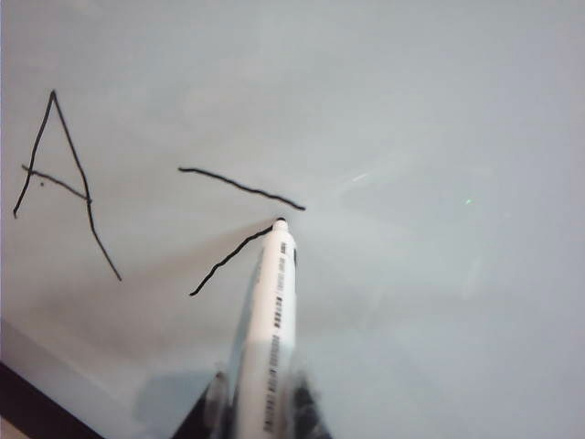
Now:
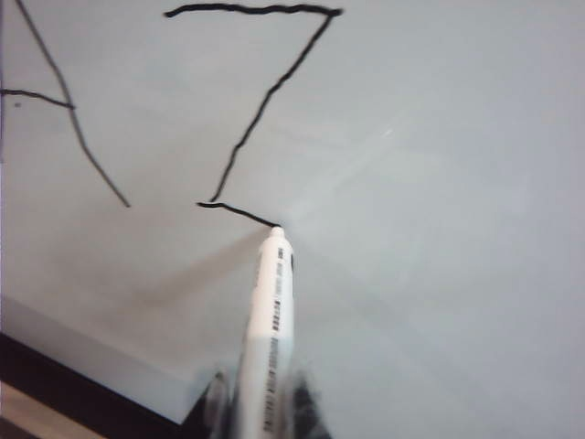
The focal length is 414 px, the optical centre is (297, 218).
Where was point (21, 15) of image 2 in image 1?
[61, 128]
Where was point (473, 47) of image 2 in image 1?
[395, 255]
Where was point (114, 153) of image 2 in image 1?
[118, 241]
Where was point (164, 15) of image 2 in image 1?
[179, 168]
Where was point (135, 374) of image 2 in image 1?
[98, 408]
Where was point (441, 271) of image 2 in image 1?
[363, 390]
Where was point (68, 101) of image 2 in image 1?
[86, 195]
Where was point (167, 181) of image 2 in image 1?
[158, 272]
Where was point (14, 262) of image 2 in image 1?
[6, 293]
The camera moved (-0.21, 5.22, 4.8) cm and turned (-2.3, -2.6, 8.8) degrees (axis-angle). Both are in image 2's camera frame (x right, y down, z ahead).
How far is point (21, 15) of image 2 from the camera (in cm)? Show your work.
Same point in image 1: (61, 128)
Lens distortion: small
Without the rotation = (61, 128) rotated by (2.3, 2.6, -8.8) degrees = (72, 148)
Parallax in y = 148 - 15 = 133 px
Pixels from centre = 148 - 218 = -70 px
Depth = (focal length * move down - pixels from centre * move ahead) / parallax = (414 * 5.22 - (-70) * 4.8) / 133 = (2161.08 - (-336)) / 133 = 2497.08 / 133 = 18.8 cm
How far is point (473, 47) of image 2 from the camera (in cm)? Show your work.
Same point in image 1: (395, 255)
Lens distortion: small
Without the rotation = (395, 255) rotated by (2.3, 2.6, -8.8) degrees = (418, 222)
Parallax in y = 222 - 47 = 175 px
Pixels from centre = 222 - 218 = 4 px
Depth = (focal length * move down - pixels from centre * move ahead) / parallax = (414 * 5.22 - 4 * 4.8) / 175 = (2161.08 - 19.2) / 175 = 2141.88 / 175 = 12.2 cm
